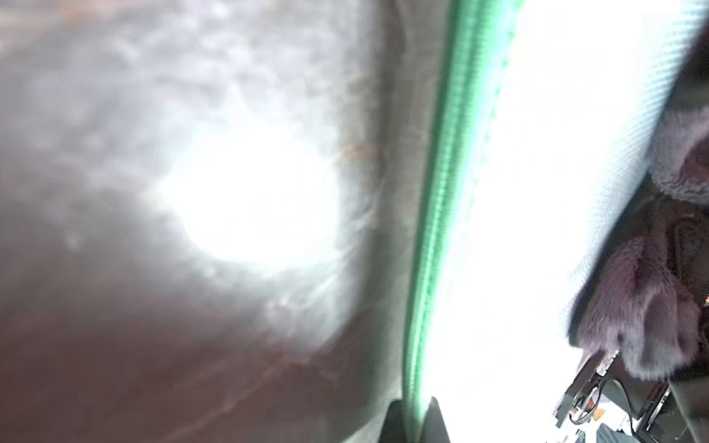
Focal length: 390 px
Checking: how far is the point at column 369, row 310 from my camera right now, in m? 0.074 metres
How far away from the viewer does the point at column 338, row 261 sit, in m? 0.062 metres
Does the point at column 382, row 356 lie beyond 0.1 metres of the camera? no
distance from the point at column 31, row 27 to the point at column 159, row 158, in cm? 1.2 centimetres
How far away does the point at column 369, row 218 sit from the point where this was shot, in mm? 62 millimetres
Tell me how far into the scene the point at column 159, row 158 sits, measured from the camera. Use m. 0.039 metres
